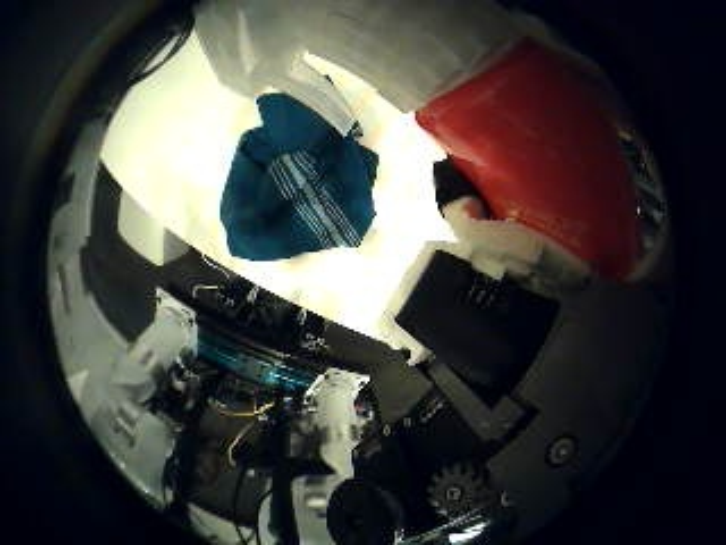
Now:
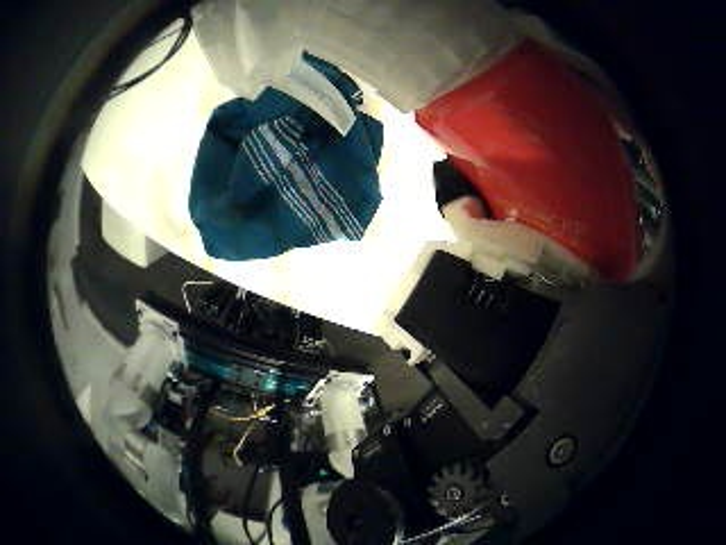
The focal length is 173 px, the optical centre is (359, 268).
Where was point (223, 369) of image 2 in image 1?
[230, 359]
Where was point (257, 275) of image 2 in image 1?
[273, 275]
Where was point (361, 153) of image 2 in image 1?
[358, 174]
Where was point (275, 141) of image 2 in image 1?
[294, 169]
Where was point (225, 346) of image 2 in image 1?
[237, 336]
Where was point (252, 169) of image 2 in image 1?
[276, 188]
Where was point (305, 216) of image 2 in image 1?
[313, 225]
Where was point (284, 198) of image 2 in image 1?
[298, 211]
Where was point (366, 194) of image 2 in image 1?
[362, 209]
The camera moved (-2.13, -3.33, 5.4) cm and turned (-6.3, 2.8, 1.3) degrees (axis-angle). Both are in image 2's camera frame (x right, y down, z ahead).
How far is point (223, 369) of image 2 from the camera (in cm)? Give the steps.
Same point in image 1: (230, 359)
Lens distortion: too large to triangulate
Depth by eye ~ 29.8 cm
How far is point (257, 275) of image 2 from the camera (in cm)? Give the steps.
Same point in image 1: (273, 275)
Lens distortion: too large to triangulate
Depth by eye ~ 29.5 cm
